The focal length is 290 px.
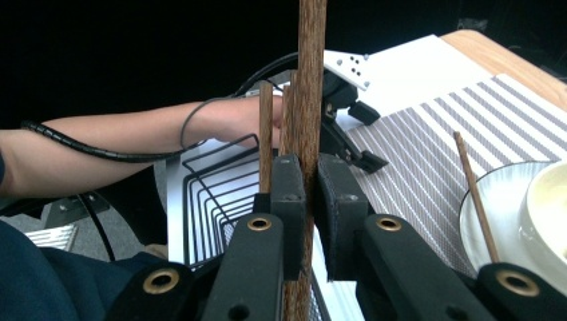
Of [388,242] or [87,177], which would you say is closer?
[388,242]

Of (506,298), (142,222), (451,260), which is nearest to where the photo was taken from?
(506,298)

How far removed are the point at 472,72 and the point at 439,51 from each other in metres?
0.07

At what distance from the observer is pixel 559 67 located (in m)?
1.20

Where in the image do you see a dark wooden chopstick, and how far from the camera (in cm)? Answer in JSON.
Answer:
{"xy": [312, 80], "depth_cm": 9.0}

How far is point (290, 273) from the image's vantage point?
0.08 meters

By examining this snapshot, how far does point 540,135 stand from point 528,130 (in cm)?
1.3

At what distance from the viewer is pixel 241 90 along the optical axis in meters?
0.38

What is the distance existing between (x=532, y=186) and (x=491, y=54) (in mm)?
350

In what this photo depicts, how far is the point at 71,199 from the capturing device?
1.34m

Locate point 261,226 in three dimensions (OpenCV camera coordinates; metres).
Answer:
(-0.005, 0.016, 0.070)

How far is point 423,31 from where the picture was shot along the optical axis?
4.141ft

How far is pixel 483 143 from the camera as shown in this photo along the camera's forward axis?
358mm

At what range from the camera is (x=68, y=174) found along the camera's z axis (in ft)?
1.08

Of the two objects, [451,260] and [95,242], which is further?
[95,242]

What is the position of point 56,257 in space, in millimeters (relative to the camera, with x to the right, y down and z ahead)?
(-232, 100, 296)

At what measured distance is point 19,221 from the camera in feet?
4.38

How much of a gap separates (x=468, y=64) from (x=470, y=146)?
0.17 m
